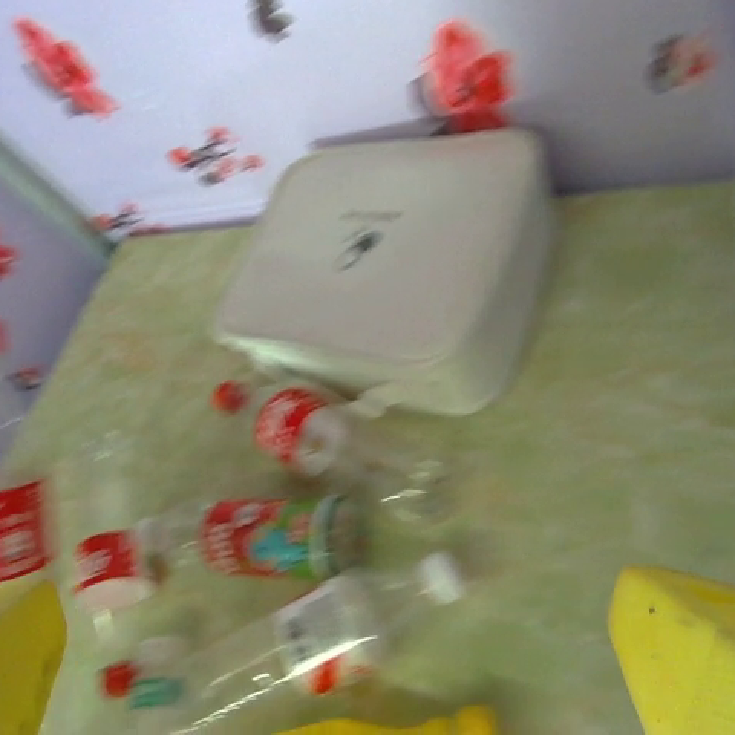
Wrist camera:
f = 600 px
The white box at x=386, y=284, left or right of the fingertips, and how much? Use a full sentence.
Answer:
Laterally, the white box lies away from the gripper tips by 1.8 inches right.
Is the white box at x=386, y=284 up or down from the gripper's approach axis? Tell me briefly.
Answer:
The gripper should go down.
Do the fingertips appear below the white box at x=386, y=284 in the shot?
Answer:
Yes.
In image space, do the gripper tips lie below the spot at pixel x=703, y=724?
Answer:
No.
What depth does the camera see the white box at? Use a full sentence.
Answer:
The camera's distance to the white box comes out to 18.2 inches.
